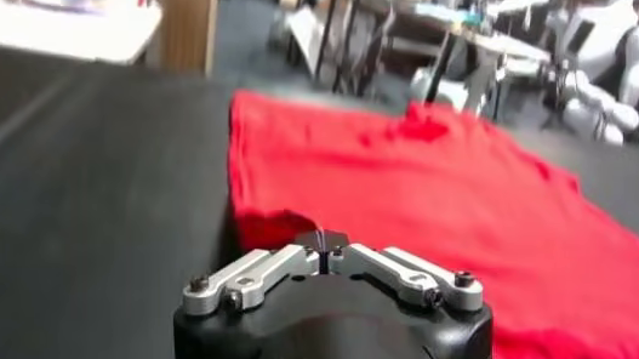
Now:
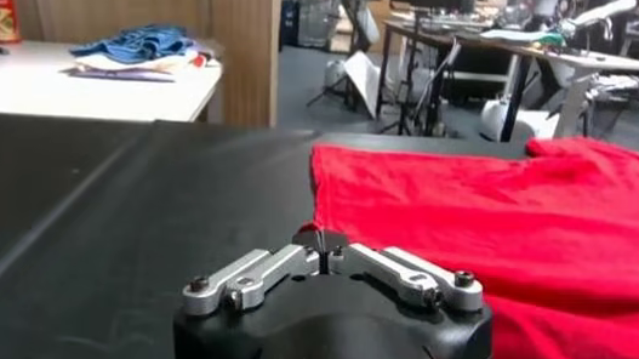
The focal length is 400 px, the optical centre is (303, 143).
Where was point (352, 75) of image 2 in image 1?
[295, 31]
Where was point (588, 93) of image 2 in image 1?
[498, 74]
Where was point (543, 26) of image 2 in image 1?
[473, 6]
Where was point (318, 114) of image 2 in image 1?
[258, 66]
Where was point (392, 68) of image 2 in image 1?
[336, 28]
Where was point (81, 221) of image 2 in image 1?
[35, 132]
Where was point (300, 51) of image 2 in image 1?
[248, 0]
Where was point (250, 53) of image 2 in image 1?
[191, 0]
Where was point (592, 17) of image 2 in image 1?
[514, 4]
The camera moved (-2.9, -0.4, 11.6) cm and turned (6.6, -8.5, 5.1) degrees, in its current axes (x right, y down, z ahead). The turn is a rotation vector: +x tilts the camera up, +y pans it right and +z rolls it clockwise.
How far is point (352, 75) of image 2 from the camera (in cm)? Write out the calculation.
Same point in image 1: (295, 31)
Lens distortion: small
Corrected for the turn = (295, 31) rotated by (-6.6, 8.5, -5.1) degrees = (346, 77)
Parallax in x = 346 - 352 = -6 px, too small to triangulate
Depth: about 312.8 cm
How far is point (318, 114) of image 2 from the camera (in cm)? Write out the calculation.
Same point in image 1: (258, 66)
Lens distortion: small
Corrected for the turn = (258, 66) rotated by (-6.6, 8.5, -5.1) degrees = (313, 115)
Parallax in x = 313 - 318 = -5 px, too small to triangulate
Depth: about 320.2 cm
